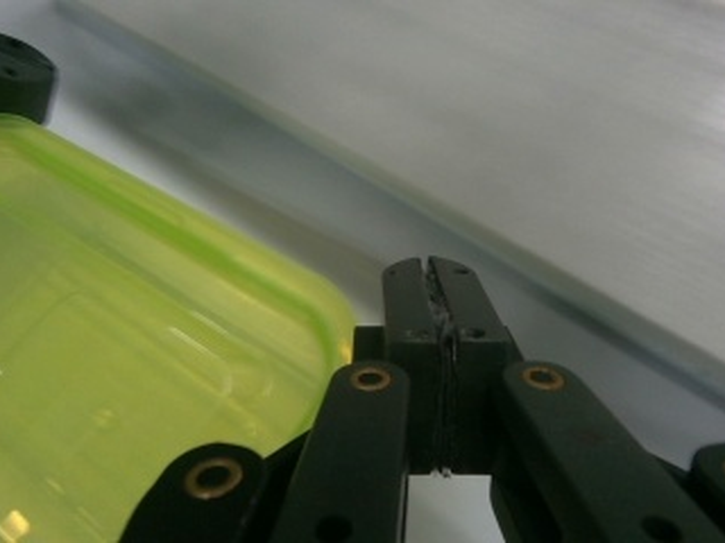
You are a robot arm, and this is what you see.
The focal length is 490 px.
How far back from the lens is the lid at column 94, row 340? 0.162 metres.
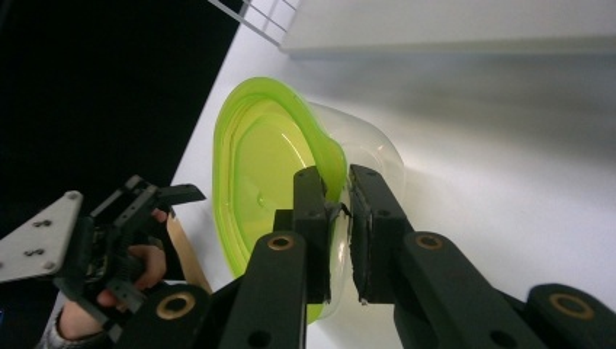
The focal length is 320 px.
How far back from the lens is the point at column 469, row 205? 0.150 metres.
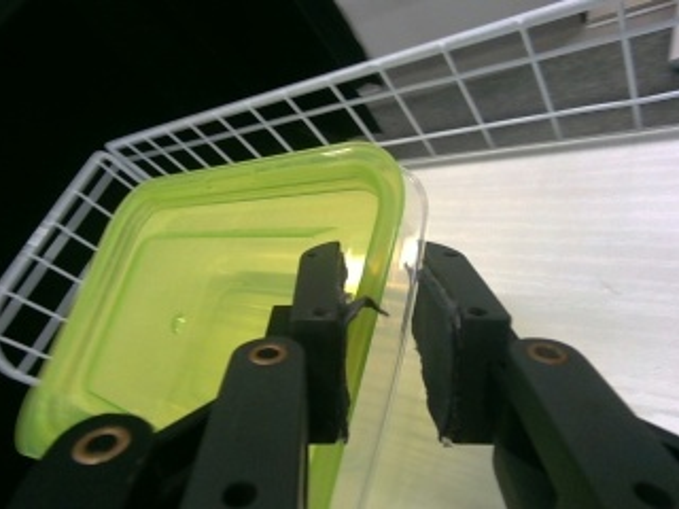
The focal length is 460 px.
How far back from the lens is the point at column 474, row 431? 0.078 metres.
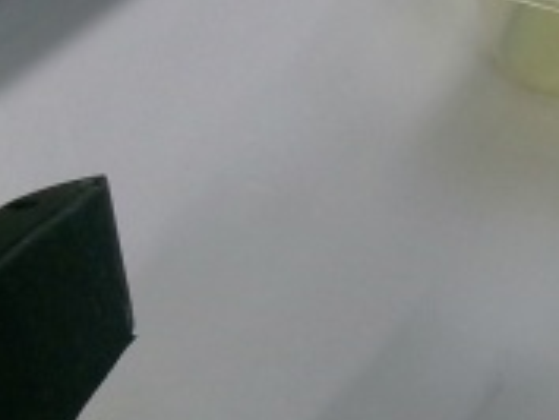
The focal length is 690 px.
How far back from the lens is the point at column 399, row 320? 0.142 metres.
